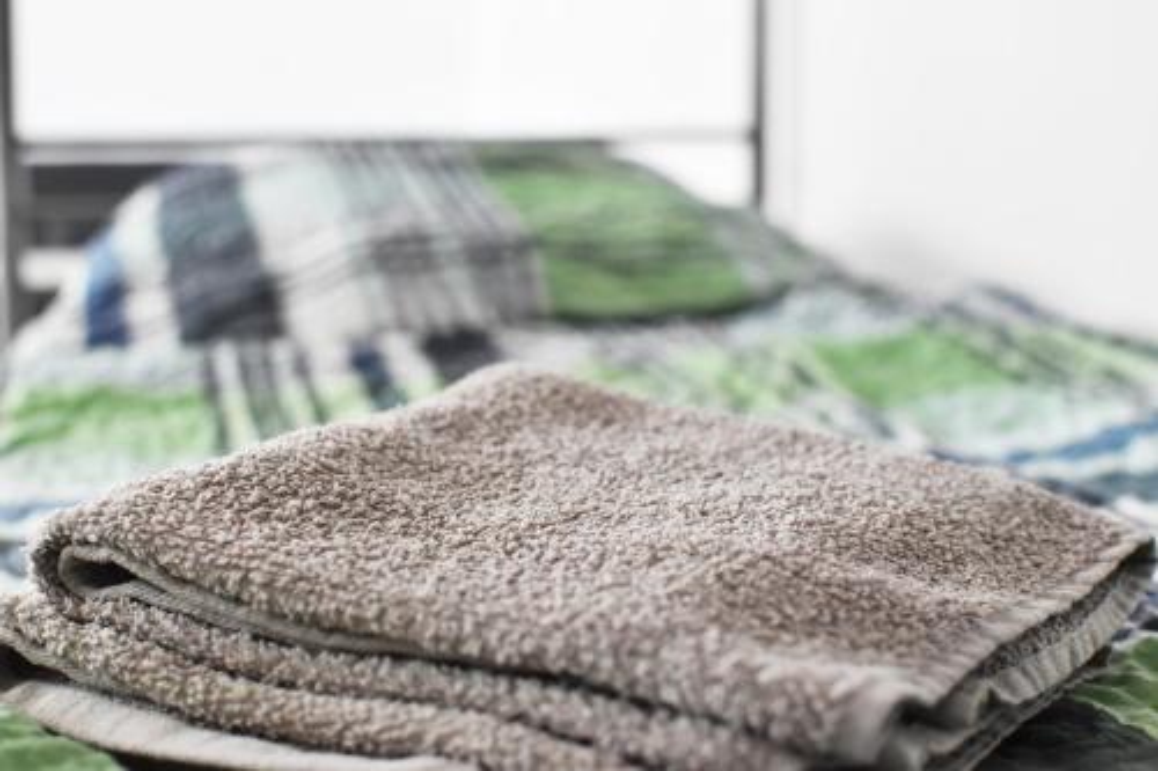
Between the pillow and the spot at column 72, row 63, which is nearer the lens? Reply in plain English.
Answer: The pillow is closer.
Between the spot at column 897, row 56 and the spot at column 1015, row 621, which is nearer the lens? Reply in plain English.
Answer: The spot at column 1015, row 621 is closer.
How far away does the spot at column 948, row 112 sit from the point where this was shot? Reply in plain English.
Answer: Roughly 9.1 feet from the viewpoint.
